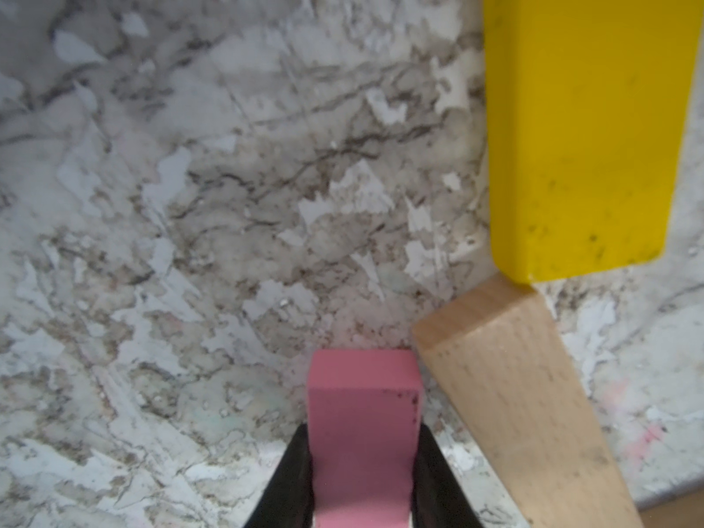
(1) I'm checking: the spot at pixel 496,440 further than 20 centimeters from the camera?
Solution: no
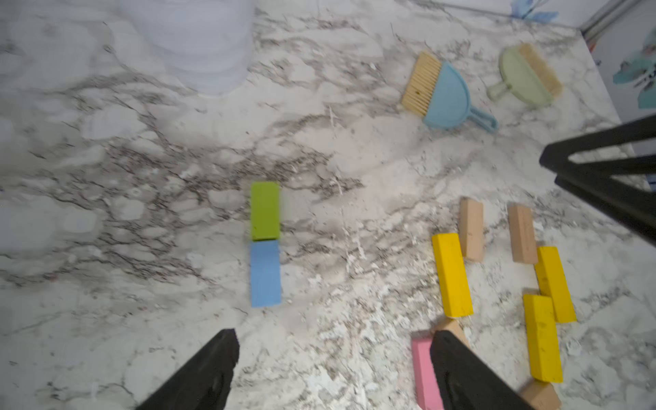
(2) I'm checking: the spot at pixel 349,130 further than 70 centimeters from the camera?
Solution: no
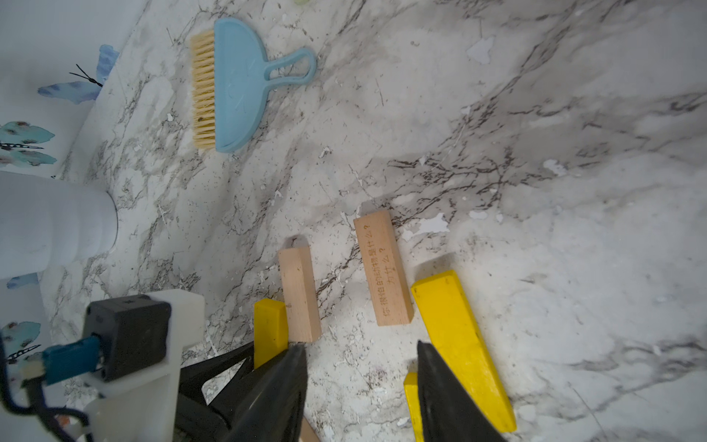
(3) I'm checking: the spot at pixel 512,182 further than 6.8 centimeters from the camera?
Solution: yes
